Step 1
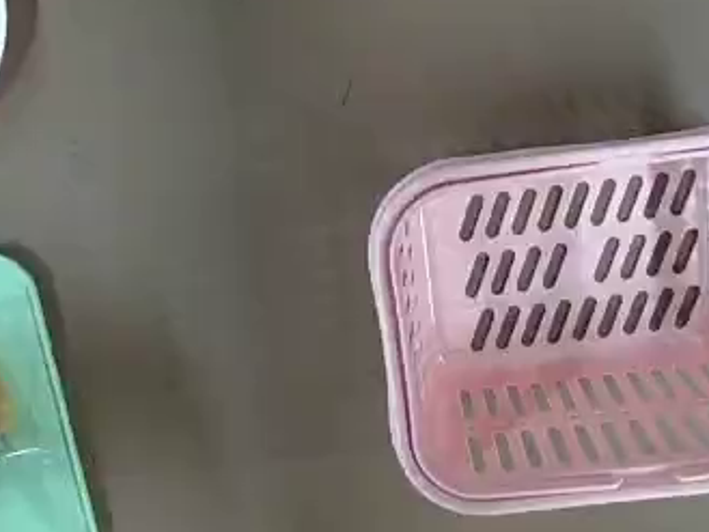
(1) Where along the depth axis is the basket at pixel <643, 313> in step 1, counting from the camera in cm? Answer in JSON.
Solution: {"value_cm": 58.9}
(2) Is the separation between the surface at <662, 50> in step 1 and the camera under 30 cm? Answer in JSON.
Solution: {"value": false}
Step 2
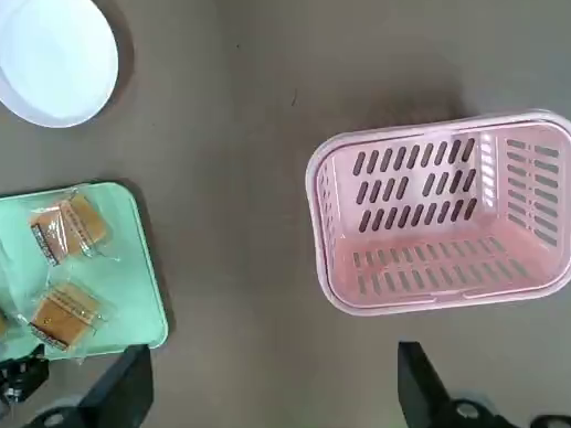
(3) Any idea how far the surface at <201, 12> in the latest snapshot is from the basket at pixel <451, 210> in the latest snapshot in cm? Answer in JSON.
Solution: {"value_cm": 42.0}
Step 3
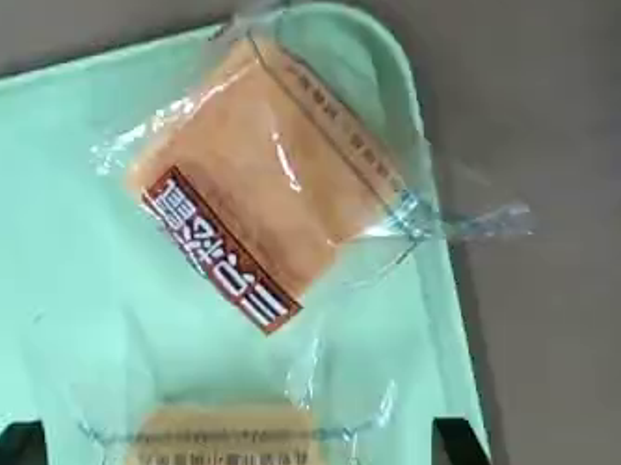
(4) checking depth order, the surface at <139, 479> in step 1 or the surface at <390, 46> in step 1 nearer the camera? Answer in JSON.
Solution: {"value": "surface at <390, 46> in step 1"}
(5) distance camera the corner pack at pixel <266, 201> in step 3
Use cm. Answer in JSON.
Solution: {"value_cm": 23.2}
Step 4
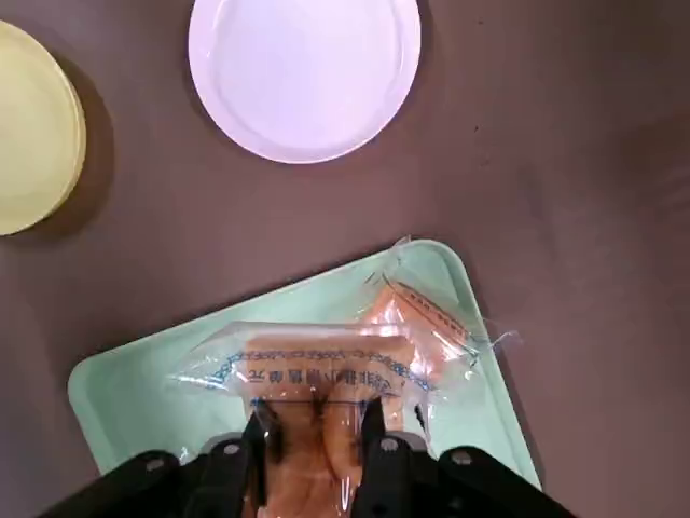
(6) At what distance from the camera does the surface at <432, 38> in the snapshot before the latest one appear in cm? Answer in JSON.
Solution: {"value_cm": 27.2}
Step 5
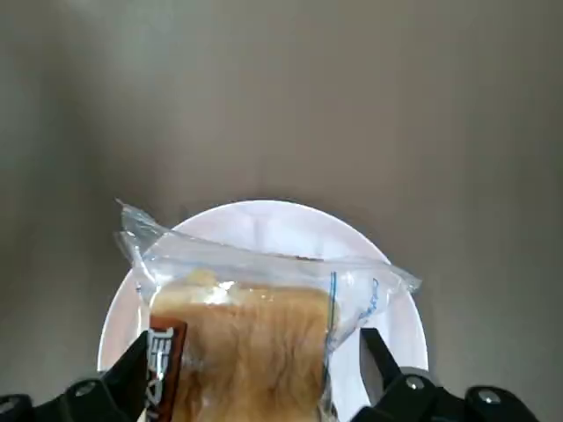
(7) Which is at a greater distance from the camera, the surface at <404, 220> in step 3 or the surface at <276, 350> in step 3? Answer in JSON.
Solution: {"value": "surface at <276, 350> in step 3"}
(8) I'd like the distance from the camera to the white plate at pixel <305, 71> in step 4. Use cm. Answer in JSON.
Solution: {"value_cm": 34.1}
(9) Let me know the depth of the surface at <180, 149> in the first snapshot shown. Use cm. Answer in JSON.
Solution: {"value_cm": 58.1}
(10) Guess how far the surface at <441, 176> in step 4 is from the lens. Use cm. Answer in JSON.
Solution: {"value_cm": 34.3}
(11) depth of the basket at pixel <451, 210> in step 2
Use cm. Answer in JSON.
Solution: {"value_cm": 57.9}
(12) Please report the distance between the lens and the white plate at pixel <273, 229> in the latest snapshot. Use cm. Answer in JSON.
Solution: {"value_cm": 21.0}
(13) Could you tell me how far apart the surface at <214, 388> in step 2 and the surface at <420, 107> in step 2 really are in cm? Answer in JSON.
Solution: {"value_cm": 53.0}
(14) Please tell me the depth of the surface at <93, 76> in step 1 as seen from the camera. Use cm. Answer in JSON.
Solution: {"value_cm": 57.2}
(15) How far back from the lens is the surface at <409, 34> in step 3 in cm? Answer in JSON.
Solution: {"value_cm": 27.1}
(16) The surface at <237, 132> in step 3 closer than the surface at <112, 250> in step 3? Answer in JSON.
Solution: {"value": true}
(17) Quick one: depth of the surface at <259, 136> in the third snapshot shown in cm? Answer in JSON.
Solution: {"value_cm": 22.8}
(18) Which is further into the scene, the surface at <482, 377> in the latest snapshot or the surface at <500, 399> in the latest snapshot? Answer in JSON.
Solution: {"value": "surface at <482, 377> in the latest snapshot"}
